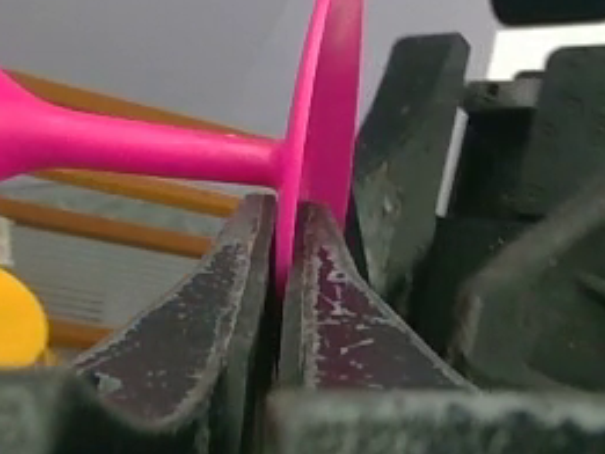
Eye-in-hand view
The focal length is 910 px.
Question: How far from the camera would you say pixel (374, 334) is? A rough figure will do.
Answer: The depth is 9 centimetres.

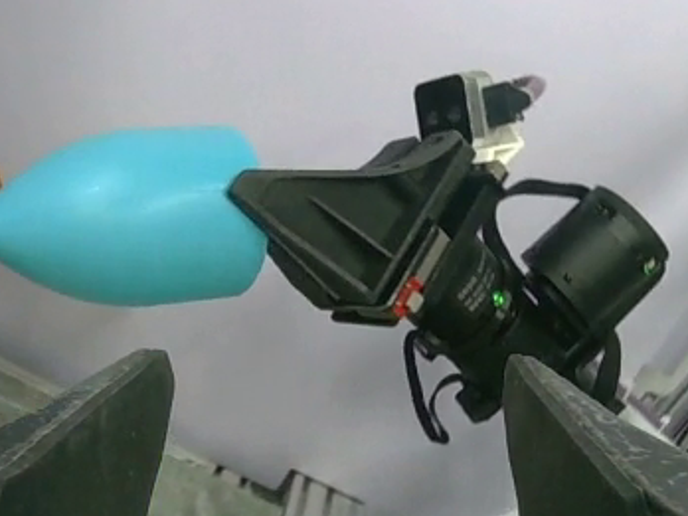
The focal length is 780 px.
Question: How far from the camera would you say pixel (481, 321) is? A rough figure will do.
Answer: The depth is 39 centimetres.

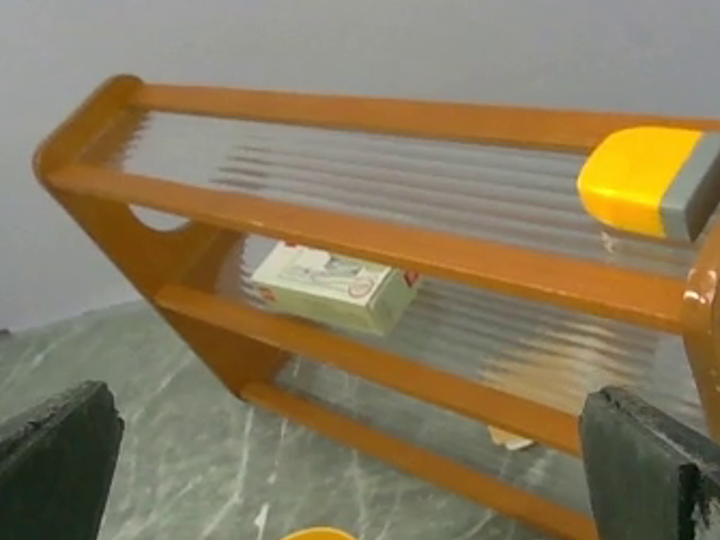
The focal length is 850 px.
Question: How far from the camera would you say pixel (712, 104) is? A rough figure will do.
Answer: The depth is 71 centimetres.

